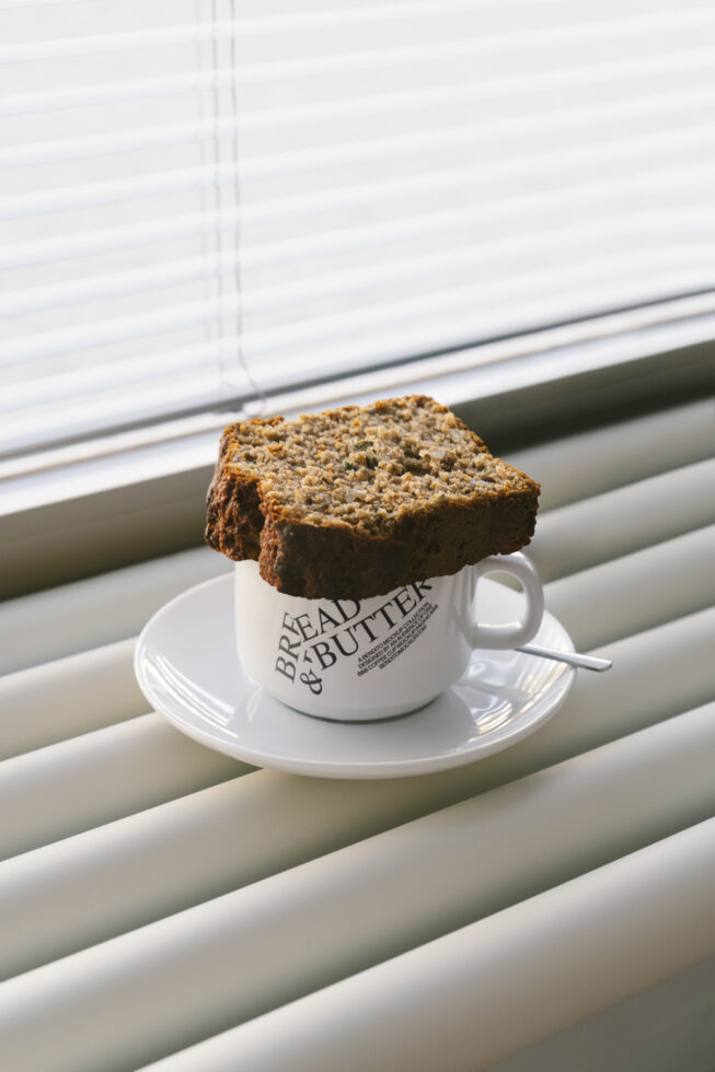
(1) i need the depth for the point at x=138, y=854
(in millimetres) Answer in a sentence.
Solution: It's roughly 559 mm from the lens.
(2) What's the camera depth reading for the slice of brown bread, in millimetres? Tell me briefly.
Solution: Around 567 mm.
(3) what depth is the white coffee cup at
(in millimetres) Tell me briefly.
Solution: Somewhere near 565 mm.
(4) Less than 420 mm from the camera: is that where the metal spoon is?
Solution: no
